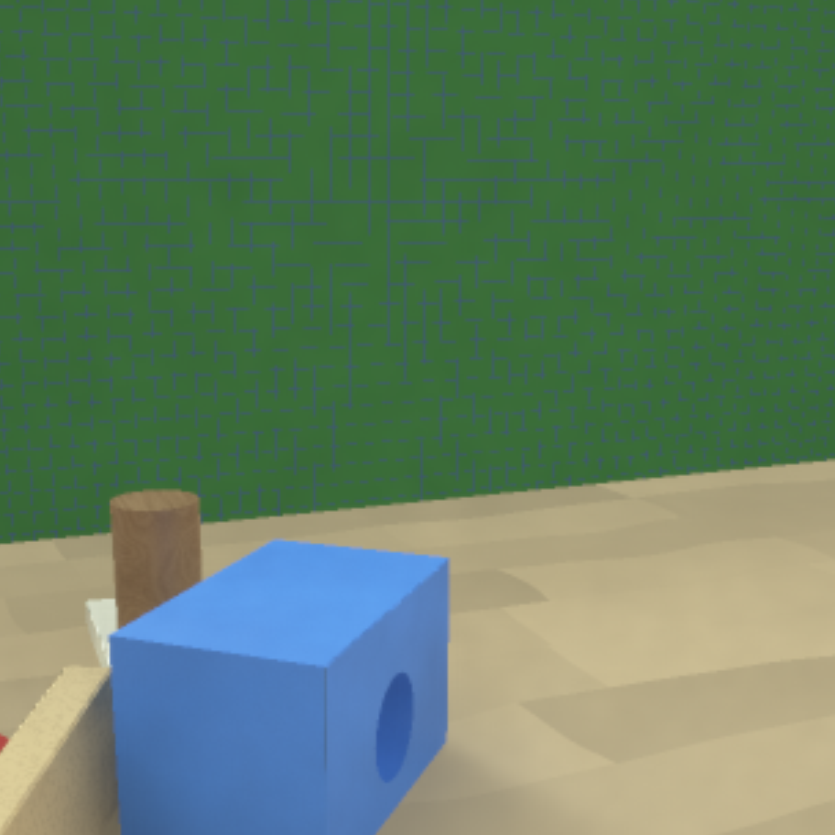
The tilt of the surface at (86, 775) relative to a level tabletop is 90 deg.
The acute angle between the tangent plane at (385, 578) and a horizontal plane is 0 deg.
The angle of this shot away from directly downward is 80 deg.
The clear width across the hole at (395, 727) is 3.0 cm.
